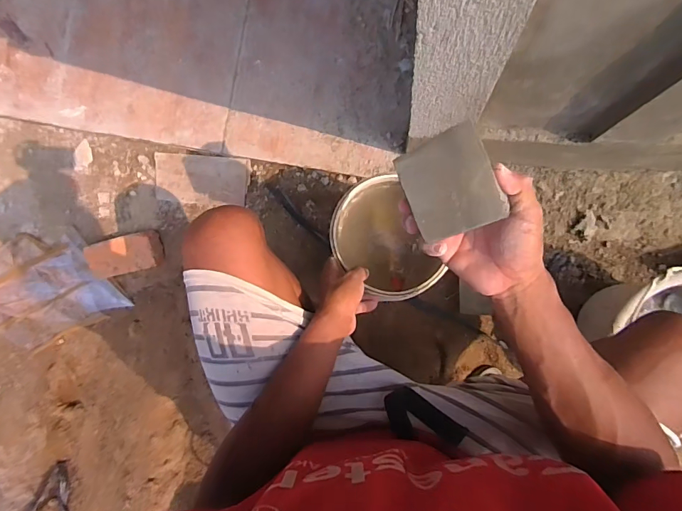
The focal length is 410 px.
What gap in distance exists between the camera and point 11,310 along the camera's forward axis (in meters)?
0.95

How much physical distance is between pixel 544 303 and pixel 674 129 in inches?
14.13

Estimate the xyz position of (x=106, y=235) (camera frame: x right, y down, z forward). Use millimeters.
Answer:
(-523, -45, 910)

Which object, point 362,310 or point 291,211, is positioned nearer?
point 362,310

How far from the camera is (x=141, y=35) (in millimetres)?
823

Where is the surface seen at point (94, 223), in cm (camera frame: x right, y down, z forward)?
(-54.6, -7.0, 90.5)

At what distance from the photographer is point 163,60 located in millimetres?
822

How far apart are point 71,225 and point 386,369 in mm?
786

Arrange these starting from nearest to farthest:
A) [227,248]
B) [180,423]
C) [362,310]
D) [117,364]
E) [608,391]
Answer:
1. [608,391]
2. [227,248]
3. [362,310]
4. [180,423]
5. [117,364]

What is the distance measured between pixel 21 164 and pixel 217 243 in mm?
752

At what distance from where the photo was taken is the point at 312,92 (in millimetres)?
782

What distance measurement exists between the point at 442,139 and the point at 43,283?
99.5 cm

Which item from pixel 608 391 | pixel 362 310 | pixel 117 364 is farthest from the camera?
pixel 117 364

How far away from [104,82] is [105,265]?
382mm

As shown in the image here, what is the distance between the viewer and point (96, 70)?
2.779 ft

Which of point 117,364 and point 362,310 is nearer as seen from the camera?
point 362,310

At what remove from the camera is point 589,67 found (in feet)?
1.41

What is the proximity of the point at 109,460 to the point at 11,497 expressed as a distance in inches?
16.38

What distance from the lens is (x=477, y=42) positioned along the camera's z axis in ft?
1.24

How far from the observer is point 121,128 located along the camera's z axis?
2.744 feet

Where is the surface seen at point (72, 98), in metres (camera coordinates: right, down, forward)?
(-0.559, -0.326, 0.849)

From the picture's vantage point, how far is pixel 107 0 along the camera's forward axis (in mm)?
832

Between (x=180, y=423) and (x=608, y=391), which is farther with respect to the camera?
(x=180, y=423)
